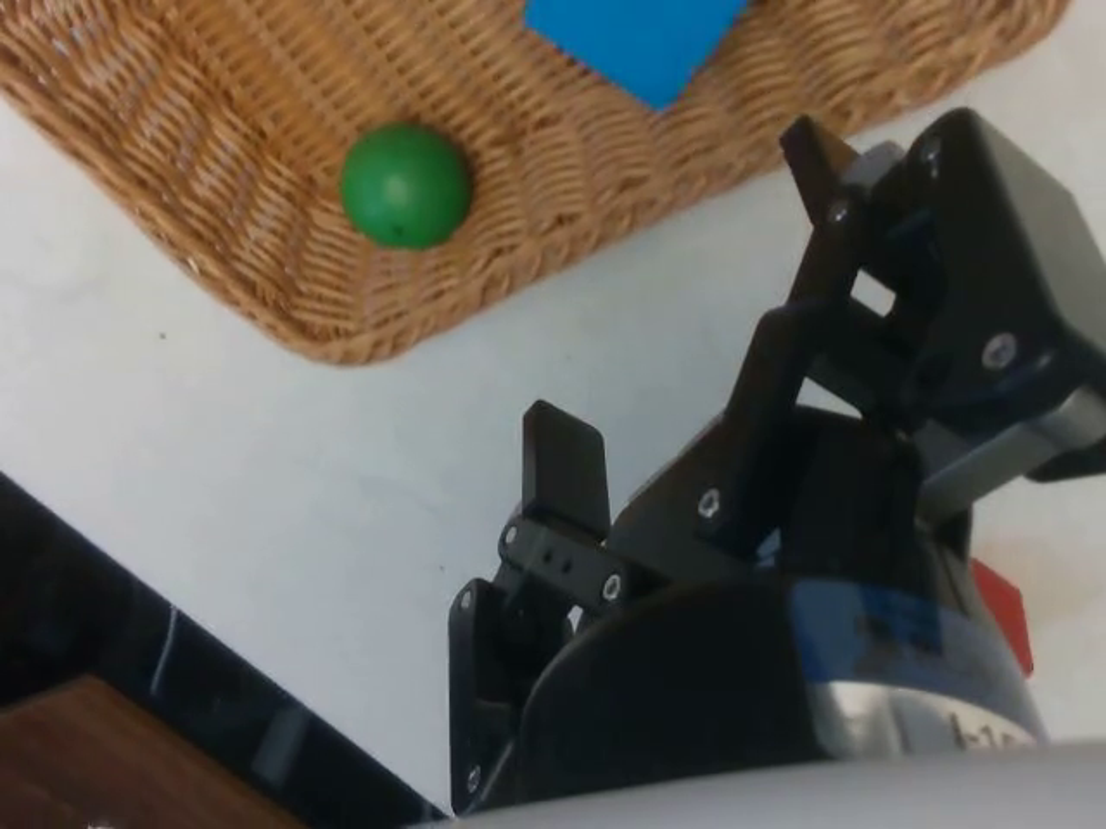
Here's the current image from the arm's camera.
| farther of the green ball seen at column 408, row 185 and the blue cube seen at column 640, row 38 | The green ball. |
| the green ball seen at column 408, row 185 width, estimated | 1.8 inches. |
